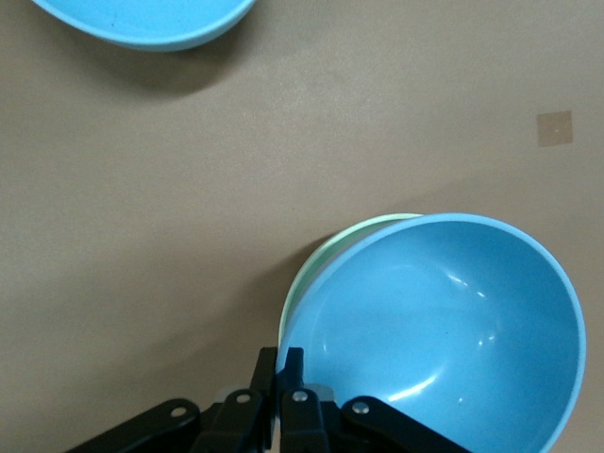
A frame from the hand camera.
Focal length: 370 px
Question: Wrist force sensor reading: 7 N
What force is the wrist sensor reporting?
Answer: 7 N

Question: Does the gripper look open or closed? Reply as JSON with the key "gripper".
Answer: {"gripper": "closed"}

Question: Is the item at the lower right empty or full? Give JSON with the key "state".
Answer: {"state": "empty"}

Question: Are the camera and pixel column 536, row 156 more than 20 inches apart?
Answer: nope

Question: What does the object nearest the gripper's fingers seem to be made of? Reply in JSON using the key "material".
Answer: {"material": "plastic"}

Question: Measure how much further back pixel column 508, row 150 is relative to the blue bowl at column 444, row 330. Answer in inches.
Answer: It's 3 inches farther away.

Question: At what distance from the camera does pixel column 507, row 368 appear in inches?
Answer: The depth is 7 inches.

